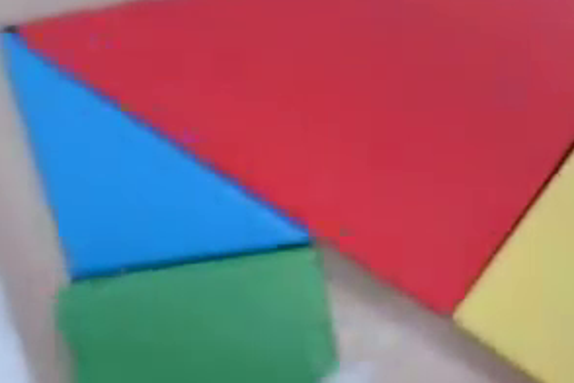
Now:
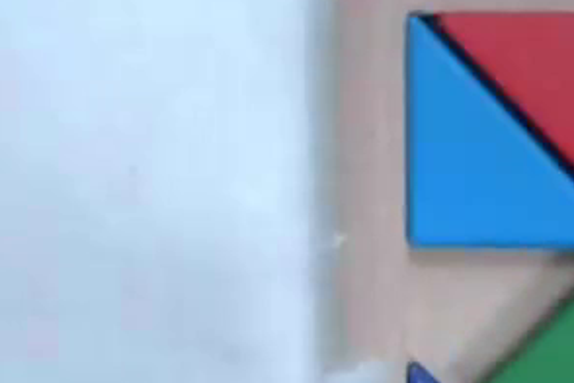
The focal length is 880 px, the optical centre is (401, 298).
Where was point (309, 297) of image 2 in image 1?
[0, 356]
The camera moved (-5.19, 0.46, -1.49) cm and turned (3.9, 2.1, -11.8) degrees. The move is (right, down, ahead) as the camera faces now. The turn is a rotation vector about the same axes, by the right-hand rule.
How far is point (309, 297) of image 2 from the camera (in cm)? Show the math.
Same point in image 1: (0, 356)
Lens distortion: small
With the camera's turn undone = (0, 356) rotated by (-3.9, -2.1, 11.8) degrees = (-51, 329)
Shift in x = -51 − 309 = -360 px
Pixels from centre = -51 − 401 = -452 px
Depth = (focal length × move right − pixels from centre × move ahead) / shift = (880 × (-5.19) − (-452) × (-1.49)) / (-360) = (-4567.2 − 673.48) / (-360) = -5240.68 / (-360) = 14.6 cm
